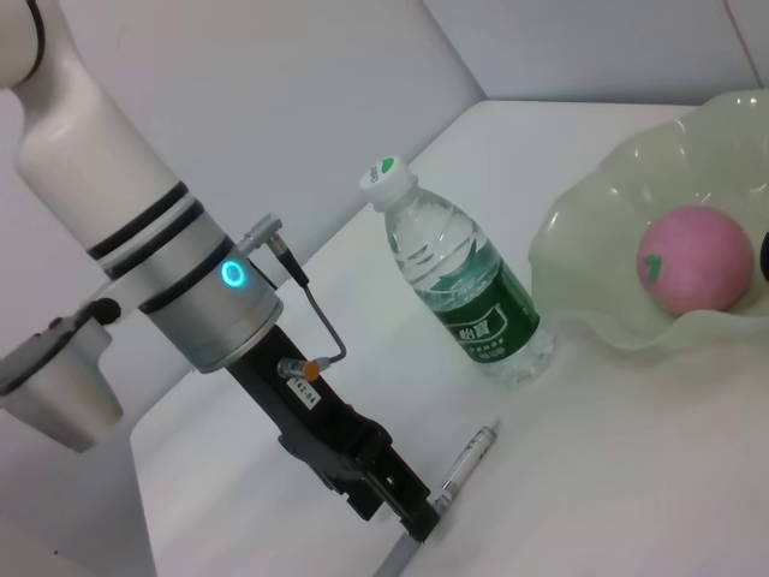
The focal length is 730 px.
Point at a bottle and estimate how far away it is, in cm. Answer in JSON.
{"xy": [463, 279], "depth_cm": 45.5}
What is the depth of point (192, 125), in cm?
80.4
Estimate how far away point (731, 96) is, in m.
0.489
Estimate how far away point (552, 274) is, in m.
0.488
